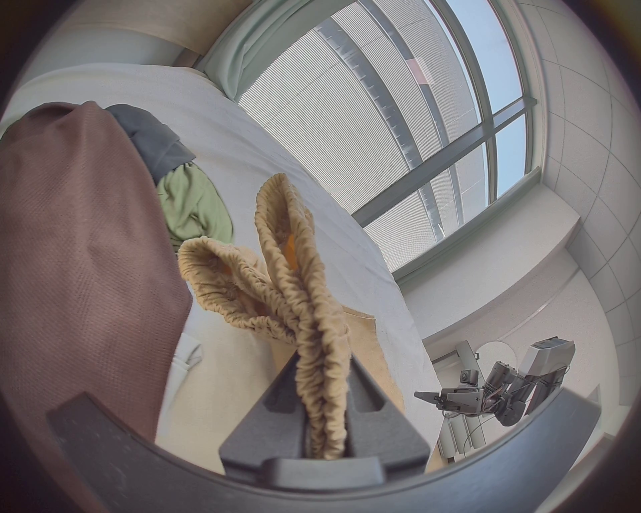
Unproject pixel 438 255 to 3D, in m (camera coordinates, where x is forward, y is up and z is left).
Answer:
(1.840, 0.016, -1.418)

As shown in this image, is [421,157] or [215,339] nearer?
[215,339]

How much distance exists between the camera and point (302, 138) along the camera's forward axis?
0.98 meters

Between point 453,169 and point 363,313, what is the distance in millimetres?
1705

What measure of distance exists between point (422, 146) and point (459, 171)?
0.50 meters

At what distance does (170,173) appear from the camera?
14.2 centimetres

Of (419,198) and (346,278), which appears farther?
(419,198)

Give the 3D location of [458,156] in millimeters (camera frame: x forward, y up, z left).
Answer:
(1100, 861, -1185)

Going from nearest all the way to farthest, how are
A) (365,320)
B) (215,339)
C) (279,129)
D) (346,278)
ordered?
(215,339)
(365,320)
(346,278)
(279,129)

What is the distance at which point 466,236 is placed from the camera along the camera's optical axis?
5.491 ft

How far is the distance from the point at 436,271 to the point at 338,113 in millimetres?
1962

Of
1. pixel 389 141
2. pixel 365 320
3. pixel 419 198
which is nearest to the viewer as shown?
pixel 365 320

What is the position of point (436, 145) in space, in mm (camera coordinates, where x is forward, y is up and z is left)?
(1165, 966, -1008)

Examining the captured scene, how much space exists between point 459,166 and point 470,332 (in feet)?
6.83

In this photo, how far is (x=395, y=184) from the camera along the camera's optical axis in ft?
4.60

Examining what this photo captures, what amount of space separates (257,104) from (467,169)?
1877 mm

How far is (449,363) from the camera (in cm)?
172.2

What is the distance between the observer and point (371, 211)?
57.87 inches

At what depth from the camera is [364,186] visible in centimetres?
137.2

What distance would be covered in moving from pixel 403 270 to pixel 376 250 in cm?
80.2

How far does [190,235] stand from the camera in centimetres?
15.6

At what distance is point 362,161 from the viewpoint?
119.1 centimetres

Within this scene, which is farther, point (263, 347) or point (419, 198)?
point (419, 198)
